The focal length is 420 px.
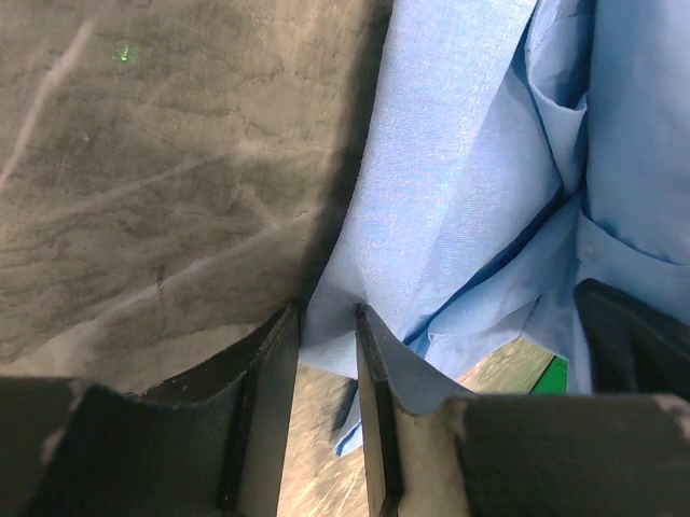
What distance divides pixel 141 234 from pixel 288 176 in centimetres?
4.2

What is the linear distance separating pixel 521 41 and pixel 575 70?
35mm

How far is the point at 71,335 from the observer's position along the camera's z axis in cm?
10.3

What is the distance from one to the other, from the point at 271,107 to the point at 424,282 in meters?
0.098

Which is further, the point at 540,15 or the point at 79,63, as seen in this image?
the point at 540,15

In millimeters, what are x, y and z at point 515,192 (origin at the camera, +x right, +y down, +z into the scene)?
(72, -29, 175)

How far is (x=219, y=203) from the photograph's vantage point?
4.36 inches

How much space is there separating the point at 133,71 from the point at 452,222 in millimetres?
120

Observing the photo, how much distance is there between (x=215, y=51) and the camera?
0.298ft

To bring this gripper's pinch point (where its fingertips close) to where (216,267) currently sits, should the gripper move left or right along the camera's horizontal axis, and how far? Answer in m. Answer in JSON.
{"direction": "left", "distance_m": 0.031}

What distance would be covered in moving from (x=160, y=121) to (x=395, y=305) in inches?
3.93

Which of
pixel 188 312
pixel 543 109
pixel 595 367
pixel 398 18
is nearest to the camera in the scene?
pixel 398 18

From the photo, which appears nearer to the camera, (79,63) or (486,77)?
(79,63)

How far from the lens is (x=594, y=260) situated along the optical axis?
17.7 cm

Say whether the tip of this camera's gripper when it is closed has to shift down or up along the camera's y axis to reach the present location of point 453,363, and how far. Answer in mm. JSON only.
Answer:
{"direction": "down", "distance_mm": 40}

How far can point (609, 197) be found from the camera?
0.524 feet

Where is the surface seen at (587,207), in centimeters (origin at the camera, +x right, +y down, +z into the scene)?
(10.5, -2.3, 18.1)

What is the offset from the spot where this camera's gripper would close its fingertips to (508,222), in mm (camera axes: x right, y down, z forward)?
(78, -35, 34)

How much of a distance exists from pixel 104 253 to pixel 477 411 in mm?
94

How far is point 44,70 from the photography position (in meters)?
0.074

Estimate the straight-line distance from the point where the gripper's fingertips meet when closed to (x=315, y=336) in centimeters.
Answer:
1.1

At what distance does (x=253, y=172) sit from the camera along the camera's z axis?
11.3 centimetres

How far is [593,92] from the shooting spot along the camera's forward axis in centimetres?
15.0

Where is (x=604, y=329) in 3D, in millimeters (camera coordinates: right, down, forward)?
(101, 26, 163)

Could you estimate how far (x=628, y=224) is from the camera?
0.156 meters

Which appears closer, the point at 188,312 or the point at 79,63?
the point at 79,63

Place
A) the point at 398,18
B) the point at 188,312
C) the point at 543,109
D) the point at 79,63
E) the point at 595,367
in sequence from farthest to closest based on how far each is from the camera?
the point at 595,367 → the point at 543,109 → the point at 188,312 → the point at 398,18 → the point at 79,63
